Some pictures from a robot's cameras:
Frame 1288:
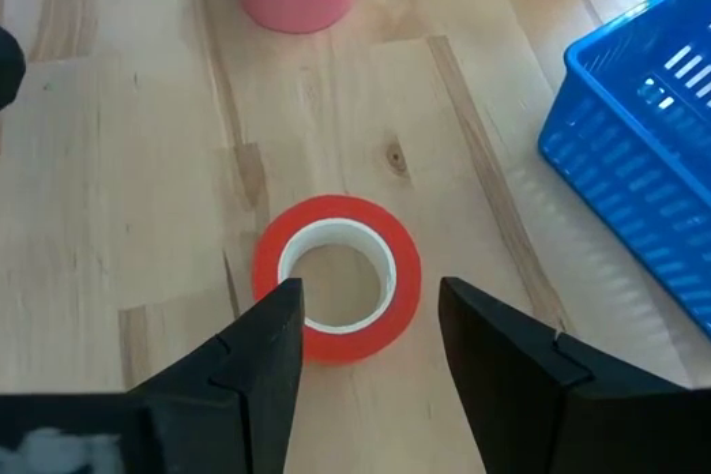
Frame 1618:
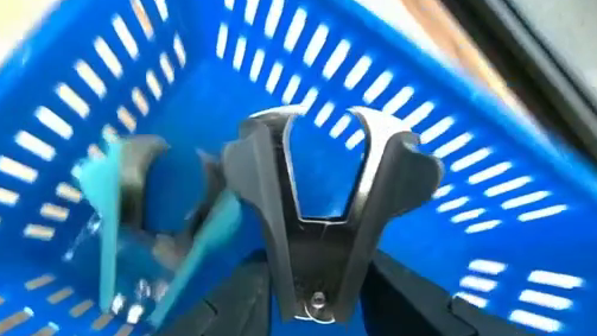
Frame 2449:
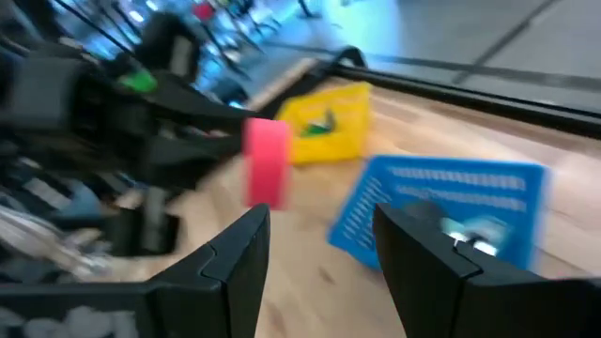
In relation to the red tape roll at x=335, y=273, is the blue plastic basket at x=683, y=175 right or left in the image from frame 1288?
Right.

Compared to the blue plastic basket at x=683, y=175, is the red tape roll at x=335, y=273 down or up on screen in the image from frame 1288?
Down.

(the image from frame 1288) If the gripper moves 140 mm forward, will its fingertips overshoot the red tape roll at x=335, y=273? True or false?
True.

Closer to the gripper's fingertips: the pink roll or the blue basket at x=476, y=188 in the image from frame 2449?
The pink roll.

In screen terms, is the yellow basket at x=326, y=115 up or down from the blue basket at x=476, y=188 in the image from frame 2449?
Up.

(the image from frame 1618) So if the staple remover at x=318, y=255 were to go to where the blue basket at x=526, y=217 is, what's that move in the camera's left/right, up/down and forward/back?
74 mm right, 8 mm up, 38 mm forward.

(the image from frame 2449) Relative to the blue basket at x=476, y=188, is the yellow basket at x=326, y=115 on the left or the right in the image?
Left.

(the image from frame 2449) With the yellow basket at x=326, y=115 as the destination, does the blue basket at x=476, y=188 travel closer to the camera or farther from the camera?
Farther.

